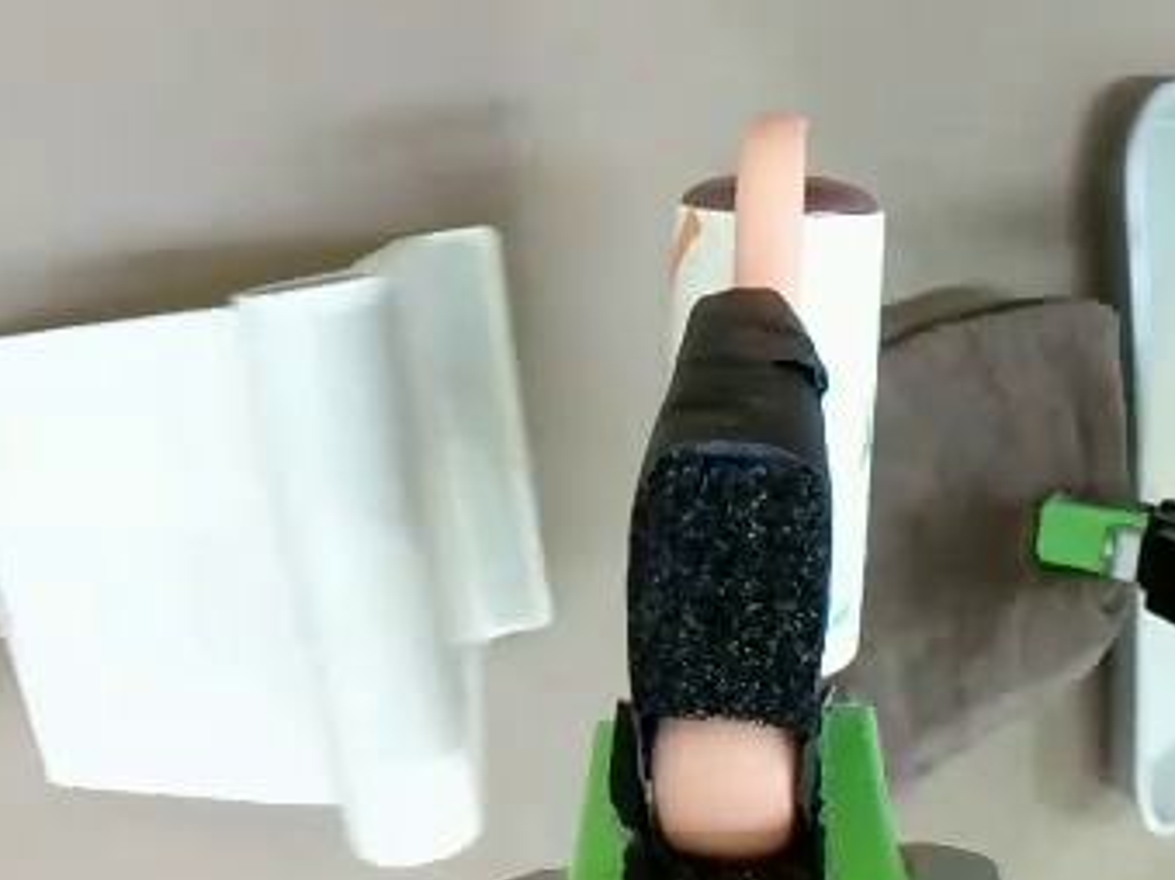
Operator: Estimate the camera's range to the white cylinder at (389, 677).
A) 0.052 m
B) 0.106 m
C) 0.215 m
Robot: C)
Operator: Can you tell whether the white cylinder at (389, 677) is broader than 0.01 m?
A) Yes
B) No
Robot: A)
